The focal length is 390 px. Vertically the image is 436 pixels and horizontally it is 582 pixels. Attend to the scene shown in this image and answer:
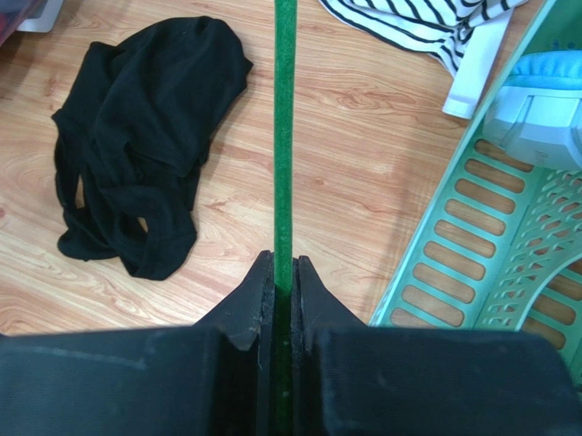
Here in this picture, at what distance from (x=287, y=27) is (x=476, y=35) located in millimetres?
390

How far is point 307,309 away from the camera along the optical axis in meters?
0.090

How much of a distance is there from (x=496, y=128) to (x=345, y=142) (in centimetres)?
19.3

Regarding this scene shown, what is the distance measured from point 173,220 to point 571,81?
33.6 cm

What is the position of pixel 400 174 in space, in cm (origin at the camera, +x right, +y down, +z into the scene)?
(11.1, -4.5, 39.8)

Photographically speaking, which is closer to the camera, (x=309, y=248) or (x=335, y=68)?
(x=309, y=248)

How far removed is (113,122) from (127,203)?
8.5 cm

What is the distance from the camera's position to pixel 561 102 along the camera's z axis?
7.83 inches

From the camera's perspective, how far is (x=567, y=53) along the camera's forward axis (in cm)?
20.0

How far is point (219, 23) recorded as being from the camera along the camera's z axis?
0.439 metres

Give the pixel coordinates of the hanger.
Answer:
(284, 137)

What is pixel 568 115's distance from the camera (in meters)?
0.197

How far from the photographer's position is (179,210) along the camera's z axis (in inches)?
15.67

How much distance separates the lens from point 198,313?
0.388 meters

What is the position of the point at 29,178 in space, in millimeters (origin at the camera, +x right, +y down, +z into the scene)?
(-310, -46, 456)

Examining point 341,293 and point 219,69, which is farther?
point 219,69

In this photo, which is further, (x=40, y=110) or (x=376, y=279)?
(x=40, y=110)

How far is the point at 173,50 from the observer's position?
440mm
